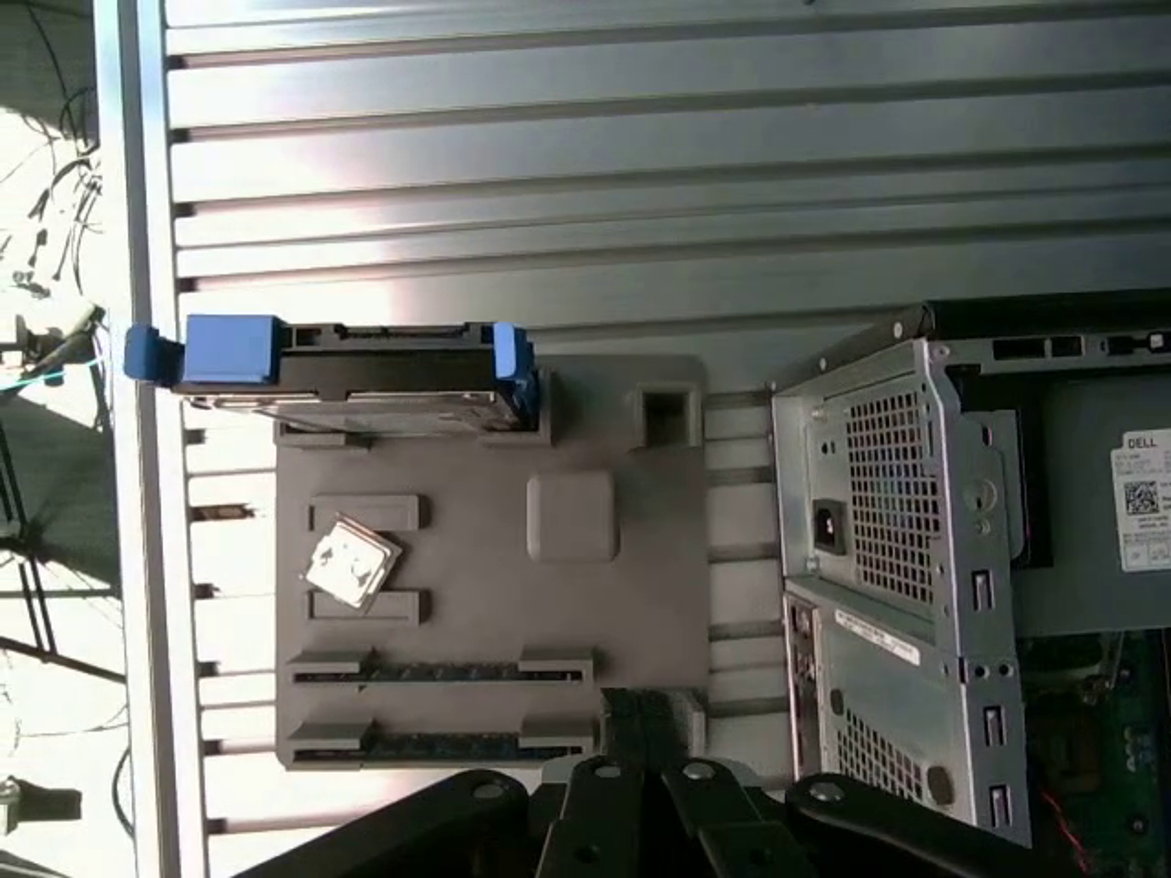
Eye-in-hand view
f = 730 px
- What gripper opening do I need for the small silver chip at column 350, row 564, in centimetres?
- approx. 3.7 centimetres
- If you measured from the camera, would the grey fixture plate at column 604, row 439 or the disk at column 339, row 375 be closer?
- the disk
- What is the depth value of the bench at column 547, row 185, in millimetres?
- approx. 380 millimetres
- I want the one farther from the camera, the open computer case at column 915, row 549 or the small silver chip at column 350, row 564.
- the small silver chip
